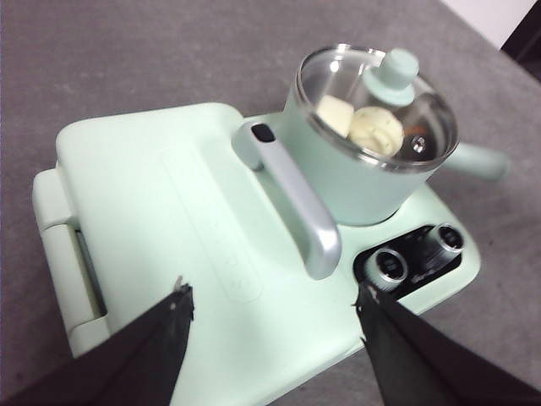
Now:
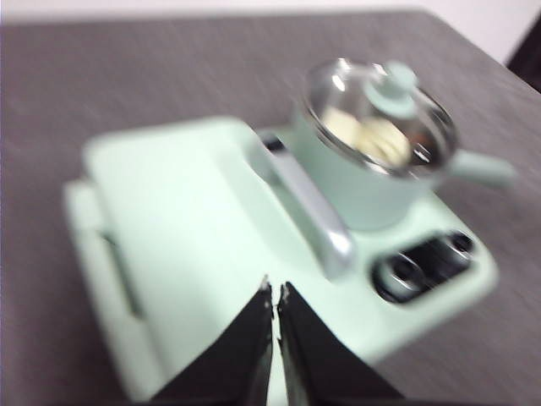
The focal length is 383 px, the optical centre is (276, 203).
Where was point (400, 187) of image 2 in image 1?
[393, 179]
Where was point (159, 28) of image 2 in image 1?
out of view
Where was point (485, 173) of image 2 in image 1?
[479, 167]
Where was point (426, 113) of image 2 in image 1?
[426, 102]
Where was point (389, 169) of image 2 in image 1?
[382, 161]
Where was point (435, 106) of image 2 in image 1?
[435, 95]
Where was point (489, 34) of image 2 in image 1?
[489, 17]
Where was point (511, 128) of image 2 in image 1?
[506, 117]
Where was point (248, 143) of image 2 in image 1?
[235, 129]
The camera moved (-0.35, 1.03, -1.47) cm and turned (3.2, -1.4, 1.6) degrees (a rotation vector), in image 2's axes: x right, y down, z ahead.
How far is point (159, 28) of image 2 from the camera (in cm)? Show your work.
In image 1: out of view, so can't triangulate
Estimated depth ≈ 65.6 cm
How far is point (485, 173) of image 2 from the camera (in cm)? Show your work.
In image 1: (479, 167)
Lens distortion: small
With the camera's turn undone = (479, 167) rotated by (-3.2, 1.4, -1.6) degrees = (489, 182)
Parallax in y = 182 − 173 = 9 px, too small to triangulate
Estimated depth ≈ 40.7 cm
